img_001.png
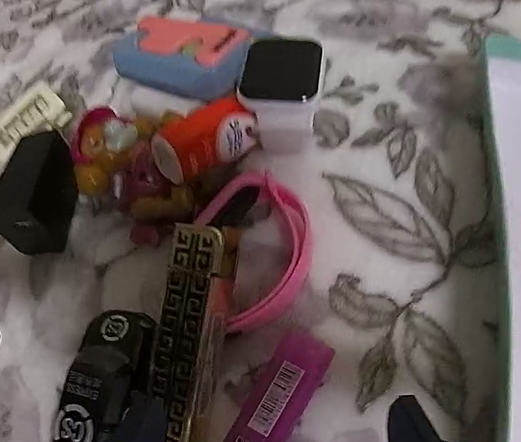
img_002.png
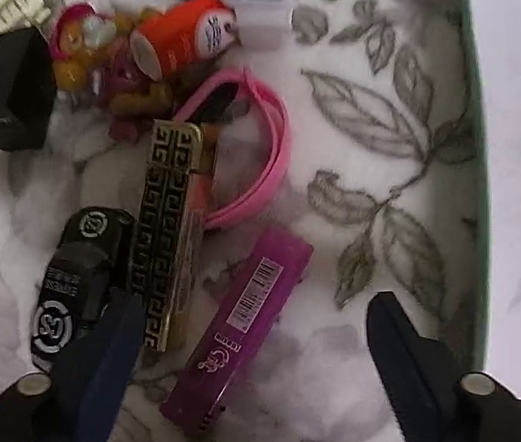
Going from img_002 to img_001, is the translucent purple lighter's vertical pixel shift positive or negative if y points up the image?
negative
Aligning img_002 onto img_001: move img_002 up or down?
down
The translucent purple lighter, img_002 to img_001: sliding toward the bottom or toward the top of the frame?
toward the bottom
